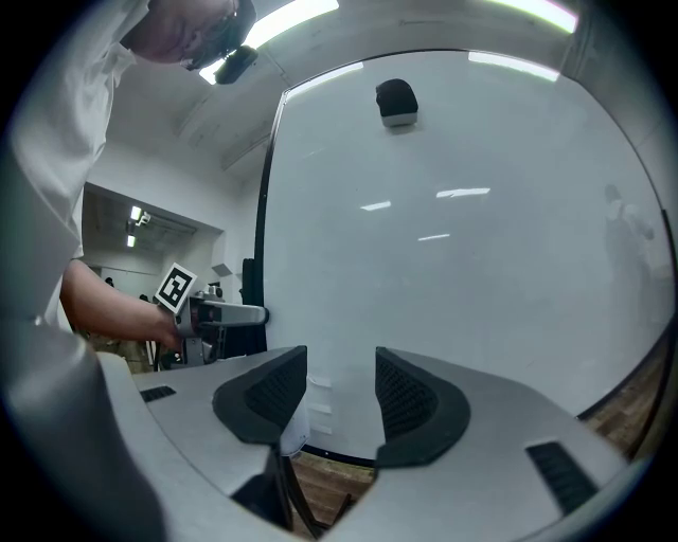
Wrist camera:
how much farther point 230,220 is than point 460,349 ... 2.007 m.
point 337,275 distance to camera ... 0.178 m.
farther of point 221,144 and point 435,214 ... Point 221,144.
sensor-to-point 471,214 distance ... 0.135 m.
point 230,220 / point 471,214 distance ... 2.826 m.
true distance point 221,144 to point 435,214 ... 3.055 m.
point 485,345 distance from lens ... 0.115 m.
